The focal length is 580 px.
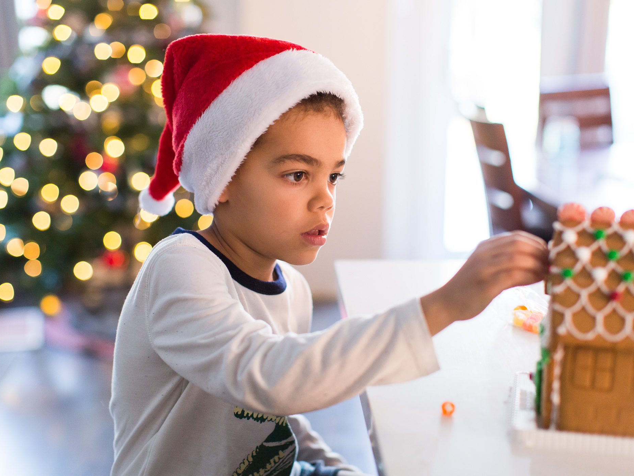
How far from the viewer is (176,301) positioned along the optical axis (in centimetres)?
73

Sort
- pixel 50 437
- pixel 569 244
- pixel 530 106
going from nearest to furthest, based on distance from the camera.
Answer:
pixel 569 244
pixel 50 437
pixel 530 106

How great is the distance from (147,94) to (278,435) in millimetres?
1857

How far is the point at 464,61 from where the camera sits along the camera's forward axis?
3236 mm

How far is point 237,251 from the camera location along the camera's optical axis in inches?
36.9

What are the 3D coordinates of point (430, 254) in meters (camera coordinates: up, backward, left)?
(-0.09, -3.29, -0.64)

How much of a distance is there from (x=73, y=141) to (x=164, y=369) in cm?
187

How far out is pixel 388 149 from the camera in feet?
10.2

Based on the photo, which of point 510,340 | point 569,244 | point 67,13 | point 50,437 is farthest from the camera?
point 67,13

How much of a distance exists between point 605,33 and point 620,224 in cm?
326

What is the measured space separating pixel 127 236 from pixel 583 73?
2.73 m

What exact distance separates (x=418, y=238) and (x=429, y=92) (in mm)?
803

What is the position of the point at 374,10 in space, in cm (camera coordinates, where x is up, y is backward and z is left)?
(114, -291, -29)

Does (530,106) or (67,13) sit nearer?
(67,13)

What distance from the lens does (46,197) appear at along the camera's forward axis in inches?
94.8

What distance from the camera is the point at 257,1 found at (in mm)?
2820

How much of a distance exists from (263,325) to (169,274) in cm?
17

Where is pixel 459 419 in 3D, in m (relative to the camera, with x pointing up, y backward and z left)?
(-0.21, -0.68, -0.17)

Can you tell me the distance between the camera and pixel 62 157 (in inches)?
96.0

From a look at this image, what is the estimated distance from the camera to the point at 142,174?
2.43 meters

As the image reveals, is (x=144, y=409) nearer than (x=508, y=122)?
Yes

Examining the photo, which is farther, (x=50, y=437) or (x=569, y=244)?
(x=50, y=437)

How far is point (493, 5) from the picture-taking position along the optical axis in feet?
10.6
